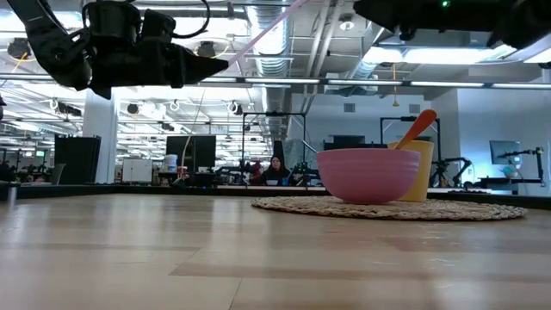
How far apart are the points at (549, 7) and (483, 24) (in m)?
0.068
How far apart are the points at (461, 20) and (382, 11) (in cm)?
10.8
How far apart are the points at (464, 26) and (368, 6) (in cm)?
14.2
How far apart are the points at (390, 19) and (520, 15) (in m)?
0.166
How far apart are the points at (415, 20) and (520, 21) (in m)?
0.131
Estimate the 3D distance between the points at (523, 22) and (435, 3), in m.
0.116
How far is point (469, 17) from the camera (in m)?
0.391
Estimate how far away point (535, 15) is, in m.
0.367
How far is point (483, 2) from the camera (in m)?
0.378
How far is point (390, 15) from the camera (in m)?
0.416
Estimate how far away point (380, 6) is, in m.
0.440
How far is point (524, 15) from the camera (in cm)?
37.4
